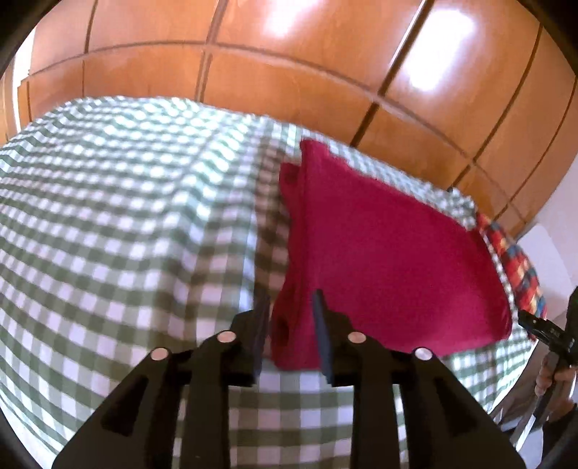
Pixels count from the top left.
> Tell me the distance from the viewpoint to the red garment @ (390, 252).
approximately 8.3 inches
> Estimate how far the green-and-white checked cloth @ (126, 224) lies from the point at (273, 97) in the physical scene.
approximately 15.9 inches
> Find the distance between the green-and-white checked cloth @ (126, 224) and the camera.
approximately 6.7 inches
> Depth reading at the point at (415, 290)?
approximately 7.7 inches
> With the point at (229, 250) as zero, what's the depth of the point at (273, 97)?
approximately 8.9 inches
